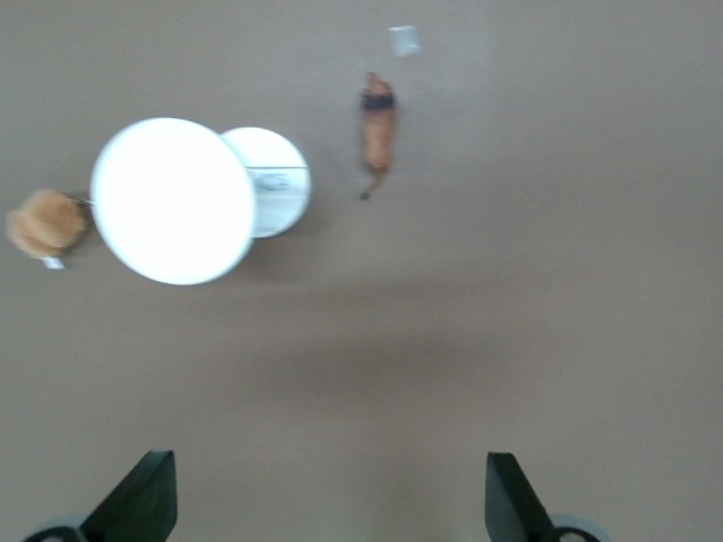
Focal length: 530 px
(1) How far is the surface at <98, 486> from me, looking through this camera (mm)? A rough figure will do. Digits only.
Solution: 676
(2) How far is the lion at <381, 137> from me, looking through this camera (mm)? A rough figure will do. Digits only.
Solution: 535
(3) How far is the surface at <161, 534> from me, looking through this camera (mm)? A rough figure will do. Digits only.
Solution: 143
(4) How far is the surface at <413, 4> from me, looking through this camera (mm)? A rough figure will do. Digits only.
Solution: 552
